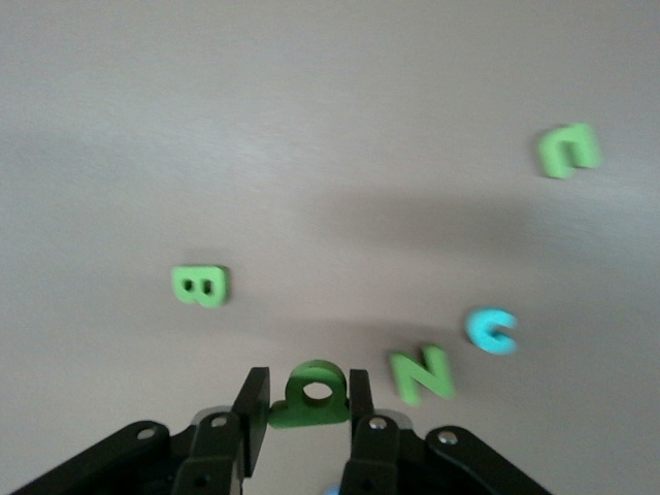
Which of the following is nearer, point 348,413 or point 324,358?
point 348,413

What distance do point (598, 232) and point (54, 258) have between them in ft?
1.075

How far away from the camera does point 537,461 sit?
0.244 metres

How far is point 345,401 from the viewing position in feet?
0.513

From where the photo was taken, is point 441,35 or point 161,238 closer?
point 441,35

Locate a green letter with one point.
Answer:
(311,393)

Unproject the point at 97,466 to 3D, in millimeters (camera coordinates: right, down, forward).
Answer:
(-57, 52, 95)

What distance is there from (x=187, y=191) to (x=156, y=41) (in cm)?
8.6

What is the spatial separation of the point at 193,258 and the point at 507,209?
0.187 m

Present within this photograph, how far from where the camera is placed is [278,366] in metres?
0.250

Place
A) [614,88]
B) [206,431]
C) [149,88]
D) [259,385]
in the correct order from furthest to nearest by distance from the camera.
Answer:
[149,88] → [614,88] → [259,385] → [206,431]

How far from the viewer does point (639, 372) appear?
23.0 cm

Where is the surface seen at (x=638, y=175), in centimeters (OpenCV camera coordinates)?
(16.5, -4.1, 21.4)

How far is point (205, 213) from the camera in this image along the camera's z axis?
24.0 cm

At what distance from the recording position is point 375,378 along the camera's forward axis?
24.6 cm

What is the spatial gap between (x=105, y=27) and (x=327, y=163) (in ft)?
0.491

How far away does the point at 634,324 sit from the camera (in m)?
0.226

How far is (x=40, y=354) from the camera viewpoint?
10.40 inches
